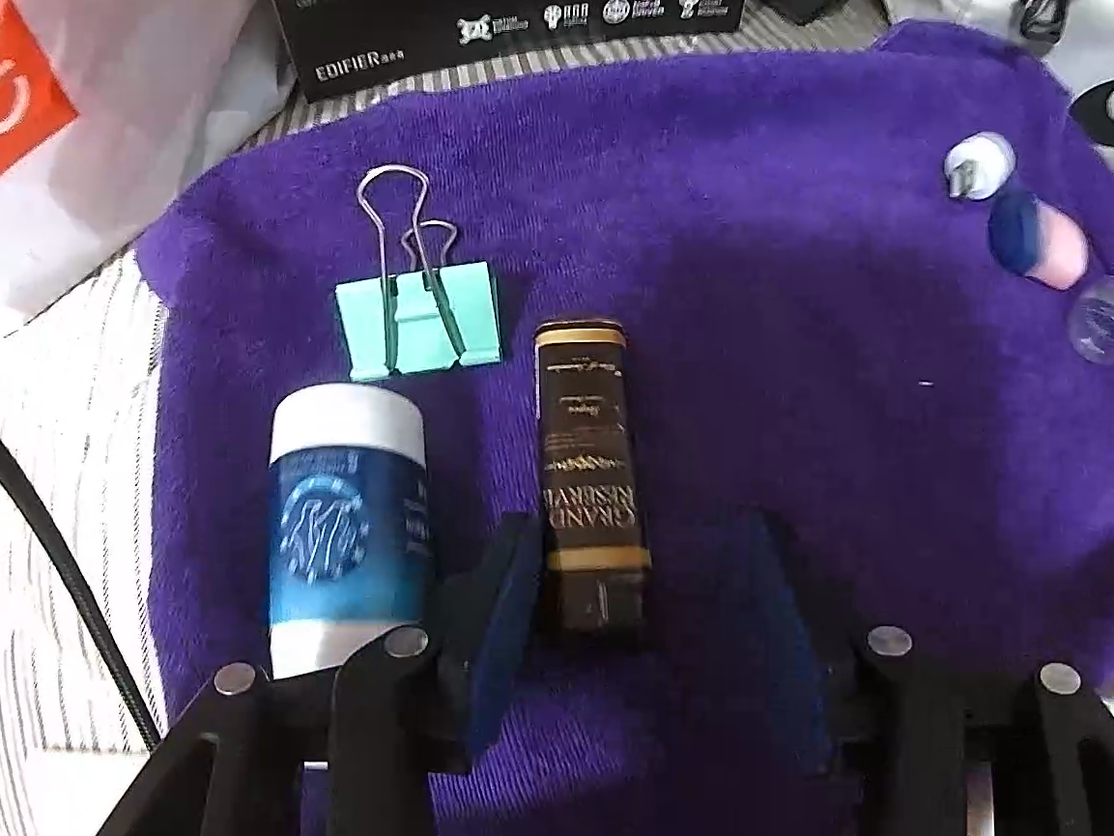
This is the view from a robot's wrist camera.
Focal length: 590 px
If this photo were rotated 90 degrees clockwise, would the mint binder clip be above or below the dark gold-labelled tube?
above
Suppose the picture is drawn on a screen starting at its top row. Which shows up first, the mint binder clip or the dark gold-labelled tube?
the mint binder clip
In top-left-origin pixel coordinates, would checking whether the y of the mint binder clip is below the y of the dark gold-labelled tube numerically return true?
yes
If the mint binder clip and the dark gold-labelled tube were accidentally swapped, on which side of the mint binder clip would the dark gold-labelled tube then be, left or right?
left
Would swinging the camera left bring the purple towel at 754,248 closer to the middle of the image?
no
